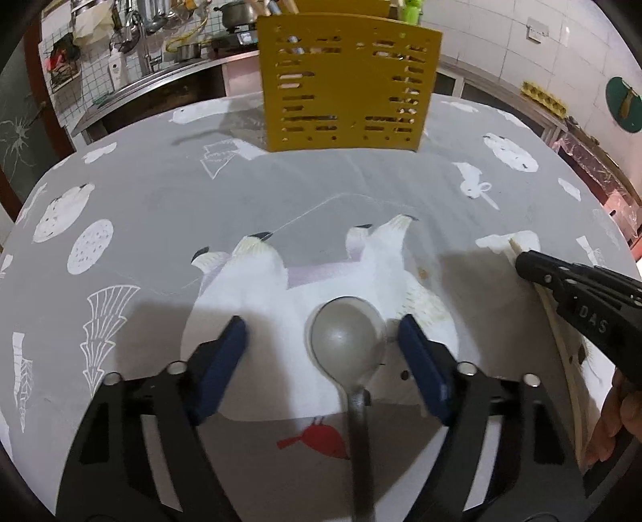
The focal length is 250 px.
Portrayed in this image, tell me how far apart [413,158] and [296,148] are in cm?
11.3

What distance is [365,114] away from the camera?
0.193 metres

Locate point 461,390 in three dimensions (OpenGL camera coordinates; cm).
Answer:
(4.6, -4.4, -6.2)

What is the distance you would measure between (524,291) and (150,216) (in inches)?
11.41

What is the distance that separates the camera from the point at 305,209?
0.553ft

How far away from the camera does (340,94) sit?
0.177 meters

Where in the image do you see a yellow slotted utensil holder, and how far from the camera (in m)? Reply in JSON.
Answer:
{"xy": [346, 84], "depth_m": 0.168}

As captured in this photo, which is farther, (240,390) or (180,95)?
(180,95)

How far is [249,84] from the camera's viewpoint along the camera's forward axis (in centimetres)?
84.7

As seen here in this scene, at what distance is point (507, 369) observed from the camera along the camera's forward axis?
102 mm

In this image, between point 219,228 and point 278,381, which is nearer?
point 278,381

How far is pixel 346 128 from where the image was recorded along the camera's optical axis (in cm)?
20.4

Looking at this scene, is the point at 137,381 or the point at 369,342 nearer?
the point at 137,381

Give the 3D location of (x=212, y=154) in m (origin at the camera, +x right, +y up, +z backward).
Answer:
(-0.105, 0.097, -0.210)

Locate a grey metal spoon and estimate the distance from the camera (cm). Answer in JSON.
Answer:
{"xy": [346, 337], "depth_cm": 11.3}

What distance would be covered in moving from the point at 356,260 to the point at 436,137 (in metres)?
0.206

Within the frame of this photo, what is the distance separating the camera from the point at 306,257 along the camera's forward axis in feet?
0.478

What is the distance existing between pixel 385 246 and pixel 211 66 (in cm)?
102.3

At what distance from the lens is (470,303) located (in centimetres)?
12.8
